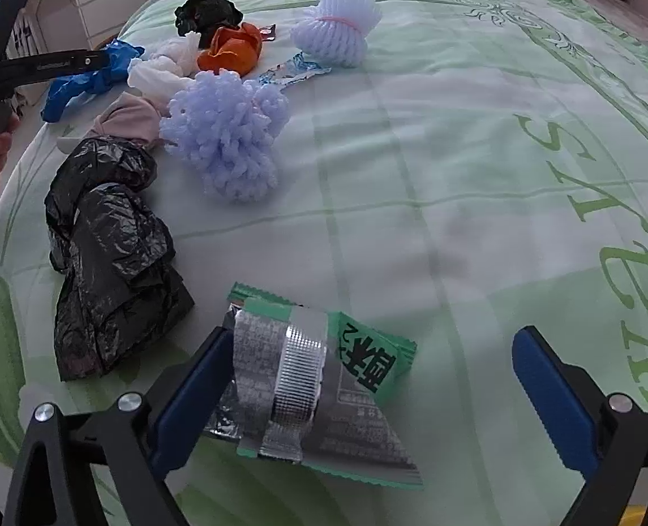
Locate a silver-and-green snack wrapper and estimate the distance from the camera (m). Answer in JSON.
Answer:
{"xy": [312, 390], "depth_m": 0.095}

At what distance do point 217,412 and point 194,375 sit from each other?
2.8 centimetres

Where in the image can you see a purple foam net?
(230, 141)

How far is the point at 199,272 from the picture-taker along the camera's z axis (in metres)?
0.15

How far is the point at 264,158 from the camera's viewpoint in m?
0.16

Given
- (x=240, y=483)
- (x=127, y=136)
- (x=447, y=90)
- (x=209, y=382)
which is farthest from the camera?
(x=447, y=90)

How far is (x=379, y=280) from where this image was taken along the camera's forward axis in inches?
5.84

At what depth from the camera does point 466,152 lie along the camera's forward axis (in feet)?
0.62

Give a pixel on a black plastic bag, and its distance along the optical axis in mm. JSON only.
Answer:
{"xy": [108, 254], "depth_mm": 118}

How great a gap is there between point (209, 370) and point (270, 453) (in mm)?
29

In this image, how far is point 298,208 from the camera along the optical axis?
0.17m

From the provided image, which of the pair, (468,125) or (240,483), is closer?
(240,483)

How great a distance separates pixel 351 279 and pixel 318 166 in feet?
0.23

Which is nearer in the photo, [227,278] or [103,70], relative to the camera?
[227,278]

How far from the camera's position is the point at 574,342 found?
0.13 meters

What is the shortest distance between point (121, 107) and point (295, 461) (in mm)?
209

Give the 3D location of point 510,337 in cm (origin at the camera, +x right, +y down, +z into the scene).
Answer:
(8.0, 3.5, 13.5)

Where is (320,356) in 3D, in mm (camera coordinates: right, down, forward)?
(-1, 27, 99)

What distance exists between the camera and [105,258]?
11.9cm

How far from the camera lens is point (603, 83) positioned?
260 millimetres
